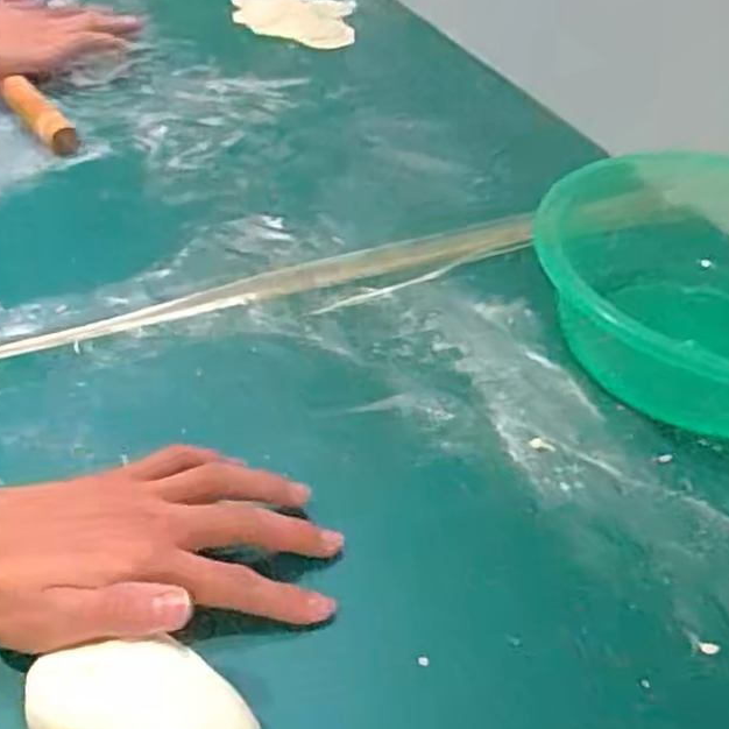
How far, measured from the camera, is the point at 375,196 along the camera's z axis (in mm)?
671

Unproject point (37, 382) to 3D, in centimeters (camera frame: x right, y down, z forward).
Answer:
(-20.0, 1.1, 48.7)

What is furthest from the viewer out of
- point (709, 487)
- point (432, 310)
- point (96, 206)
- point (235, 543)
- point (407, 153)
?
point (407, 153)

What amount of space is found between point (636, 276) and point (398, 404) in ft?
0.656

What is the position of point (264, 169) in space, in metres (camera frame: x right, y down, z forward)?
(-0.084, -0.162, 0.691)

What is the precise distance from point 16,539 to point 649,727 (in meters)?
0.293

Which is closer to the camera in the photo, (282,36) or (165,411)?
(165,411)

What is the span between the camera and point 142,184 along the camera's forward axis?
66.3 centimetres

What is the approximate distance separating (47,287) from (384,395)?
247 millimetres

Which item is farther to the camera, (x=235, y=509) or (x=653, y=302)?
(x=653, y=302)

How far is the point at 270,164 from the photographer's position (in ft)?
2.285

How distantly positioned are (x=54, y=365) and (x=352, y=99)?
434mm

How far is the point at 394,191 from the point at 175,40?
1.173 feet

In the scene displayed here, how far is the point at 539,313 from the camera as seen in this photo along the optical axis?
0.580 m

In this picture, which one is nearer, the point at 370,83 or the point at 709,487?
the point at 709,487

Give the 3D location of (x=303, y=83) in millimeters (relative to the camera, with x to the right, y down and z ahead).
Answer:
(-62, -276, 822)

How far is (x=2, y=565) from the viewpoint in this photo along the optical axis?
342 mm

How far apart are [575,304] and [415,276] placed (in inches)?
4.33

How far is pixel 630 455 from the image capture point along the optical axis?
490mm

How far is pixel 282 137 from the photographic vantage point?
73.2 centimetres

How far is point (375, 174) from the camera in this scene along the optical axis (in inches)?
27.67

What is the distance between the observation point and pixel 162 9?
0.961 meters

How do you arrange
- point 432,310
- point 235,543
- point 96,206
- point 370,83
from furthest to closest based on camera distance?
point 370,83 > point 96,206 > point 432,310 > point 235,543
